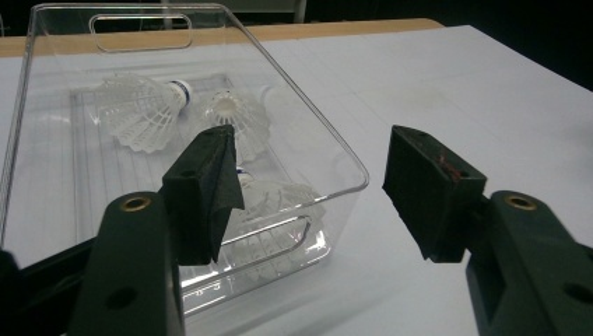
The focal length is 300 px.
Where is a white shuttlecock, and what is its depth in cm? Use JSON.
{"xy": [139, 102], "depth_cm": 25.1}
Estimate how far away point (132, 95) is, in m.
0.245
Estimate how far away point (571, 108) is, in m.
0.433
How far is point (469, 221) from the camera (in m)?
0.081
